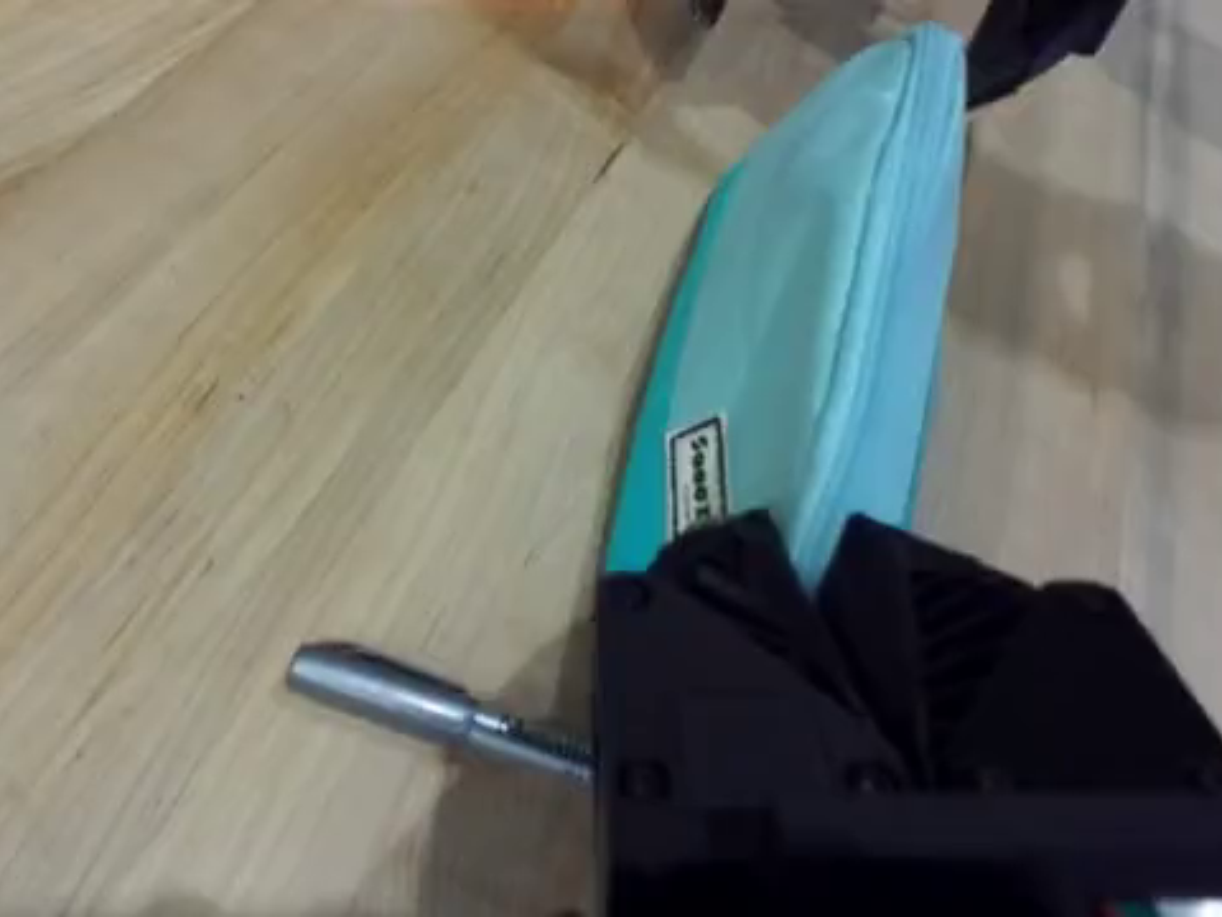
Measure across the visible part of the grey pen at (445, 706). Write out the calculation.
Physical size ≈ 1.5 cm
Opposite edges: (432, 742), (454, 682)
Apparent size = √((454 − 432)² + (742 − 682)²) = 64 px
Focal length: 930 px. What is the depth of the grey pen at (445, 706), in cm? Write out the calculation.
Depth = focal length × physical size ÷ apparent size = 930 × 1.5 ÷ 64 = 21.8 cm
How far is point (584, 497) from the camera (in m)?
0.272
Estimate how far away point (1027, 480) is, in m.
0.331
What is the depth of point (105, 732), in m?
0.206
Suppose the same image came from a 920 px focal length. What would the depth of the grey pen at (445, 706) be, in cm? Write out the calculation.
Depth = focal length × physical size ÷ apparent size = 920 × 1.5 ÷ 64 = 21.6 cm
